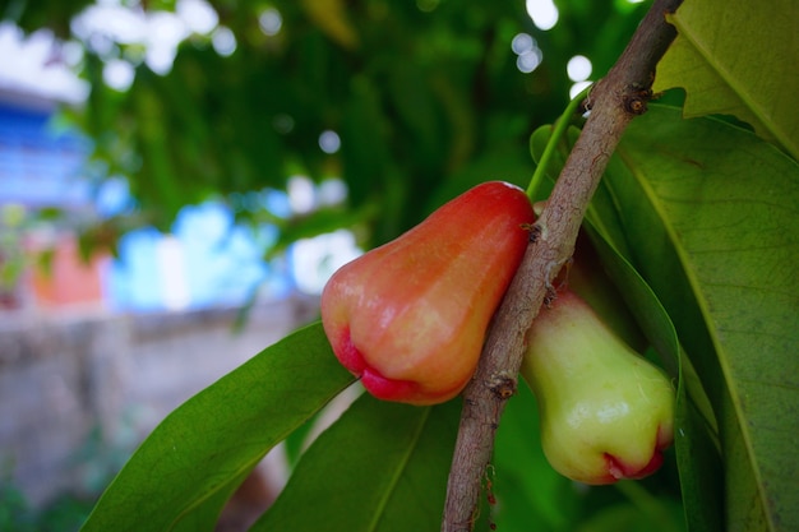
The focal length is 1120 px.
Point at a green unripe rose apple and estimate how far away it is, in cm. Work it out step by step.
Pixel: (596, 397)
Opposite edges: (548, 308), (637, 476)
Size in pixels = √((637 - 548)² + (476 - 308)²) = 190 px
Real size ≈ 4.9 cm
Distance from the camera = focal length × real size / size in pixels = 1120 × 4.9 / 190 = 28.9 cm
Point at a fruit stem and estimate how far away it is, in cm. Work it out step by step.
Pixel: (554, 143)
Opposite edges: (527, 197), (589, 86)
Size in pixels = √((589 - 527)² + (197 - 86)²) = 127 px
Real size ≈ 3.4 cm
Distance from the camera = focal length × real size / size in pixels = 1120 × 3.4 / 127 = 30.0 cm
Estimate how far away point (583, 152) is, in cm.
27.5
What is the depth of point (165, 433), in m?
0.311
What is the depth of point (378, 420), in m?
0.336
